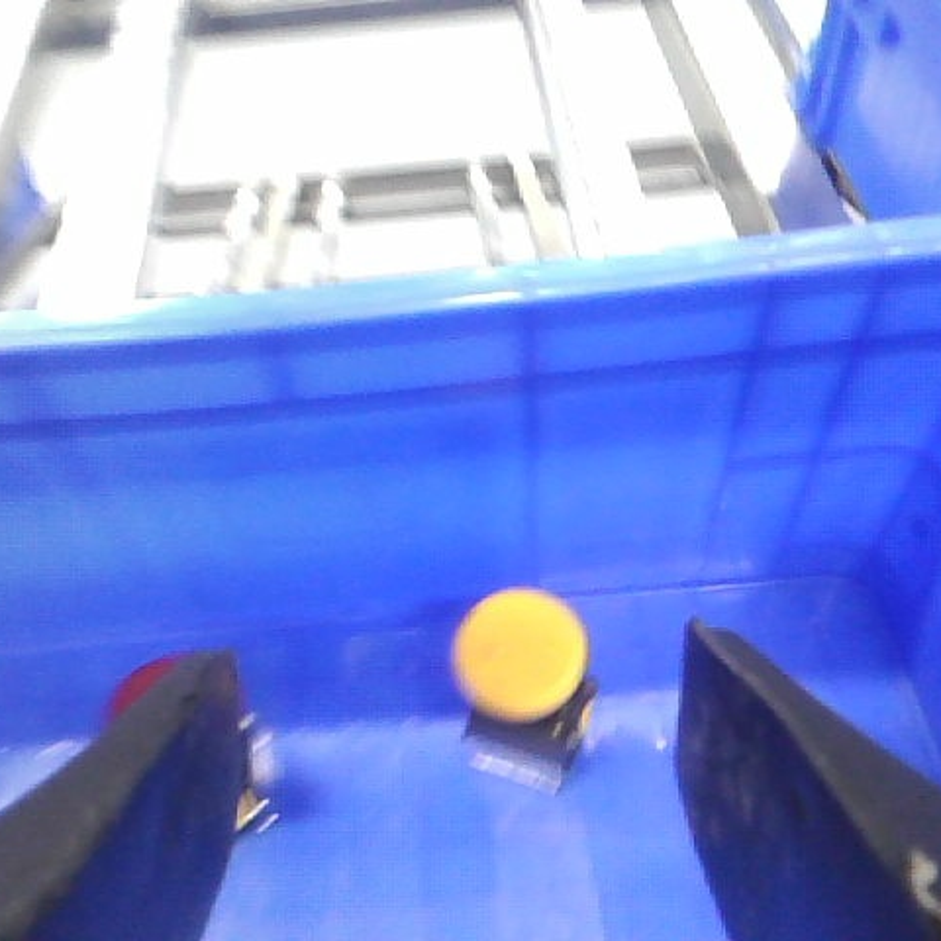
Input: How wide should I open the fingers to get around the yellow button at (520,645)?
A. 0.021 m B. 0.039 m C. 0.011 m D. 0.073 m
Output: B.
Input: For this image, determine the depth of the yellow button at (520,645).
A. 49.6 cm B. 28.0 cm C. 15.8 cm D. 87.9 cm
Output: B.
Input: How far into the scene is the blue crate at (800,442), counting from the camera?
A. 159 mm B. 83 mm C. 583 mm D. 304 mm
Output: D.
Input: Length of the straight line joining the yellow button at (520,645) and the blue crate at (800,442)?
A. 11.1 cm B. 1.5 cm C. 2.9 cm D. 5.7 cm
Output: A.
